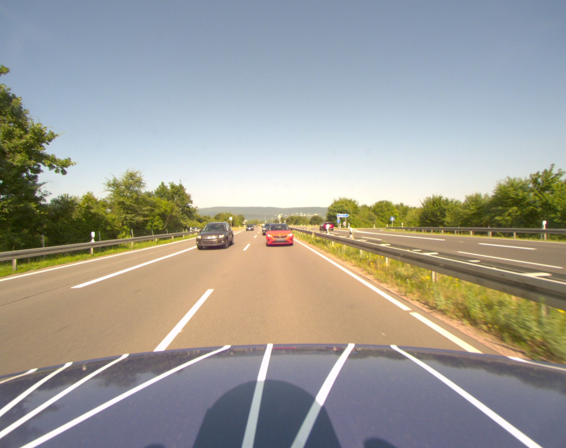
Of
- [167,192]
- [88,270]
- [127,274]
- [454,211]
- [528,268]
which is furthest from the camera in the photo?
[167,192]

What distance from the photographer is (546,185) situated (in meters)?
21.4

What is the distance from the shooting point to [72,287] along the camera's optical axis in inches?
258

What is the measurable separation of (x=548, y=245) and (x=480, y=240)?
3732mm

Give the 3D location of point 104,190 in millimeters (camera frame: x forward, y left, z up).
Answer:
(20798, 16164, 3034)

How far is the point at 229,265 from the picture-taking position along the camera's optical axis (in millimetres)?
9290

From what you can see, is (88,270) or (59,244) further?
(59,244)

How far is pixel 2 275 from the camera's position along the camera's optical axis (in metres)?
8.24

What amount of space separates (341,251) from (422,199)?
35.1m

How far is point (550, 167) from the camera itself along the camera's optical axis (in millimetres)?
21320

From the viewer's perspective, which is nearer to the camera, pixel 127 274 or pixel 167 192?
pixel 127 274

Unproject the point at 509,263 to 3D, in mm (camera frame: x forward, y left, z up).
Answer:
(9543, -8419, -1461)

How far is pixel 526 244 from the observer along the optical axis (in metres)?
14.3

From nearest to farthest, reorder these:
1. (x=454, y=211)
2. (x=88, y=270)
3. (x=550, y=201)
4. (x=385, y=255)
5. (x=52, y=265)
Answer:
(x=385, y=255) → (x=88, y=270) → (x=52, y=265) → (x=550, y=201) → (x=454, y=211)

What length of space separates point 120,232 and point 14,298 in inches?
676

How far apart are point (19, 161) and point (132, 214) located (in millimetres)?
12004

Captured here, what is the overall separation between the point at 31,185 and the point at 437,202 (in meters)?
43.2

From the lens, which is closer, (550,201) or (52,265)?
(52,265)

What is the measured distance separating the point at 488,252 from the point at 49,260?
70.9 feet

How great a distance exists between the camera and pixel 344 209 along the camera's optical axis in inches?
2559

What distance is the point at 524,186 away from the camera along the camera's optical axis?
22.4m

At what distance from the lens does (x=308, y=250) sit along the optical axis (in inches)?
505

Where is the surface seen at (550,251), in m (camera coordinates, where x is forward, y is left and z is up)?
(11.71, -12.11, -1.27)
